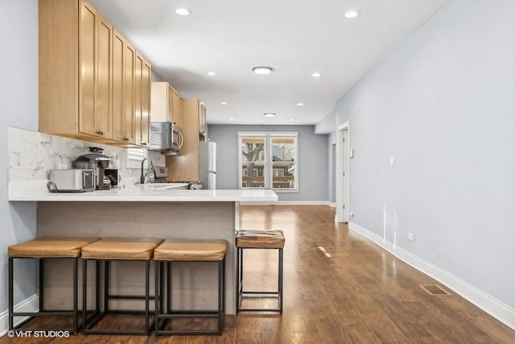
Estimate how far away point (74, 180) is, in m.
2.766
